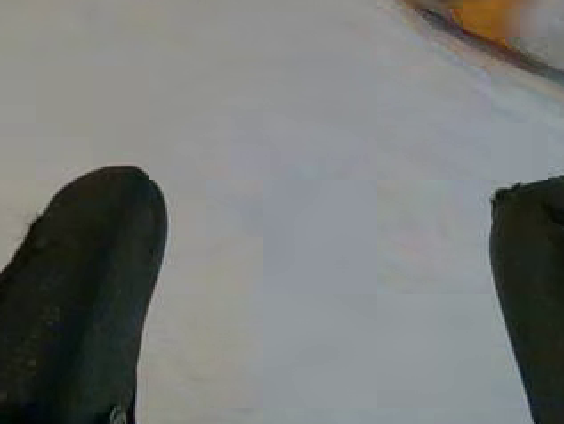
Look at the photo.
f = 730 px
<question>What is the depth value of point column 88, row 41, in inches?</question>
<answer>20.2 inches</answer>
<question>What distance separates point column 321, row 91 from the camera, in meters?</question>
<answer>0.473 meters</answer>
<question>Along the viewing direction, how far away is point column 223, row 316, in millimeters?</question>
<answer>341 millimeters</answer>
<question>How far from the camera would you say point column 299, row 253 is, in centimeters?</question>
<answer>36.9 centimeters</answer>
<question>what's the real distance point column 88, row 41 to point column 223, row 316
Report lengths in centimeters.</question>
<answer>26.8 centimeters</answer>
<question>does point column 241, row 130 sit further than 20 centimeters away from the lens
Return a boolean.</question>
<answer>true</answer>
